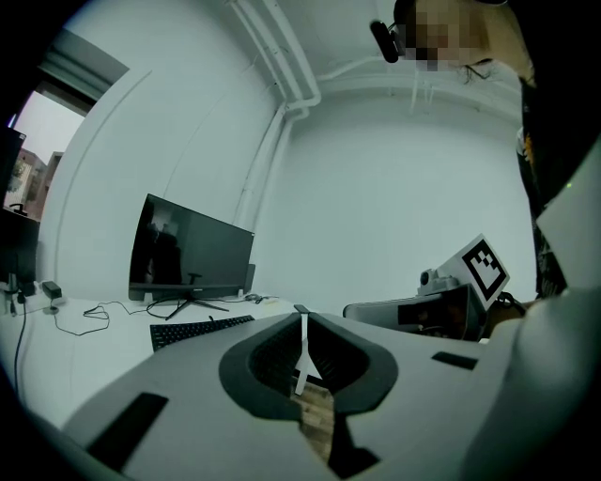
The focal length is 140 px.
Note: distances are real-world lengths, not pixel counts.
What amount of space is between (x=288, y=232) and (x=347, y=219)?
0.523m

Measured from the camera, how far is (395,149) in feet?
3.449

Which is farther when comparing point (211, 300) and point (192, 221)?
point (211, 300)

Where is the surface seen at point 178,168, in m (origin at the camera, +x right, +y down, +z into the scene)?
(-0.709, -0.424, 0.607)

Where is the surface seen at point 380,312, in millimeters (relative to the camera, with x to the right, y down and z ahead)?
(73, 66, 116)

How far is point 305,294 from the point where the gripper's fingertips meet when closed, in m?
1.084

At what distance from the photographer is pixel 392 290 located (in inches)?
35.64

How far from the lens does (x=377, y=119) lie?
117.5 cm

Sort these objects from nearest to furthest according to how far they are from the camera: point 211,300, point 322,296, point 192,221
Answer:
point 192,221
point 211,300
point 322,296

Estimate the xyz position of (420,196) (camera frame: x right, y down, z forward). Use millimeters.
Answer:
(940, -367, 924)

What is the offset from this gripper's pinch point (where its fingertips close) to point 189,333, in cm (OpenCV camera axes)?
(-40.0, 26.0, 25.4)

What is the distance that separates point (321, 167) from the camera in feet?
4.160

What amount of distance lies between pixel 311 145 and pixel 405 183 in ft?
3.349

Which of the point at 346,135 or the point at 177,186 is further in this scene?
the point at 346,135

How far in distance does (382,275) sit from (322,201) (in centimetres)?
77.3

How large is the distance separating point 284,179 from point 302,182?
223 millimetres

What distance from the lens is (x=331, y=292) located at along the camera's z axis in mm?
1063

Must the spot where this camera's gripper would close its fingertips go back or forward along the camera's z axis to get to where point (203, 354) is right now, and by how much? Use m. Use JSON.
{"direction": "back", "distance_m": 0.065}

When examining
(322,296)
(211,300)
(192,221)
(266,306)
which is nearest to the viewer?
(192,221)

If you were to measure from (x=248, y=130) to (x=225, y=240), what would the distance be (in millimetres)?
1005

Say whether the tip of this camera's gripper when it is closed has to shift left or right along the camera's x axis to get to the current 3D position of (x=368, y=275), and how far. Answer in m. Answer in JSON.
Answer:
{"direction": "right", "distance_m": 0.479}

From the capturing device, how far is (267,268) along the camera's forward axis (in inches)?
50.68

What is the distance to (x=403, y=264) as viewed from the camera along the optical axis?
909 millimetres

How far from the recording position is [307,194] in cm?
126.8

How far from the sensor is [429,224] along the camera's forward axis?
871mm

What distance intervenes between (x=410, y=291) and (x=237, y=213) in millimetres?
1415
